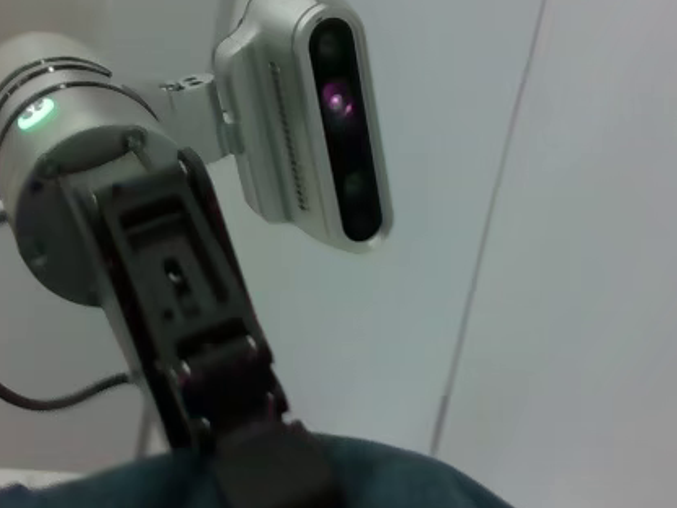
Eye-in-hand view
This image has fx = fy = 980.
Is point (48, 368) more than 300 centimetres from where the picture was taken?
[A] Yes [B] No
[B] No
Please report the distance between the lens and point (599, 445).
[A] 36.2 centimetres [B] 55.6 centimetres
[B] 55.6 centimetres
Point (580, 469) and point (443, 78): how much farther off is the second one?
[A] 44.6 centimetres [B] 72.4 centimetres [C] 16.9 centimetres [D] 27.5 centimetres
[C] 16.9 centimetres
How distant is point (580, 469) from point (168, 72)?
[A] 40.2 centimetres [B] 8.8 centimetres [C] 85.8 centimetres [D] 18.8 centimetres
[C] 85.8 centimetres
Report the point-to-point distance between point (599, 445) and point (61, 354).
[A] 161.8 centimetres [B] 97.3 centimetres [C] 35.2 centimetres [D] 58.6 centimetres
[B] 97.3 centimetres
